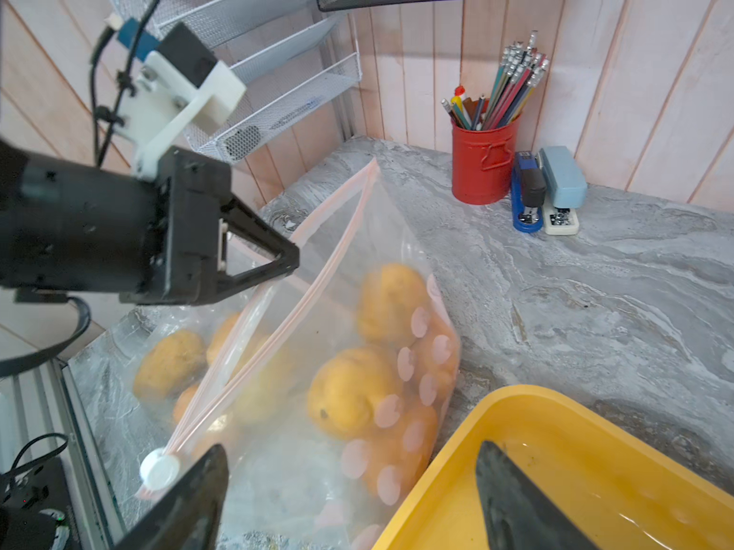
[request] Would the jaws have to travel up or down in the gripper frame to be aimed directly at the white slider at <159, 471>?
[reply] Shift down.
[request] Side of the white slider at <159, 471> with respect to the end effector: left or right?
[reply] Left.
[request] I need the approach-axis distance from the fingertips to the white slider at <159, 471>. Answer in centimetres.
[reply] The white slider at <159, 471>: 3.4 cm.
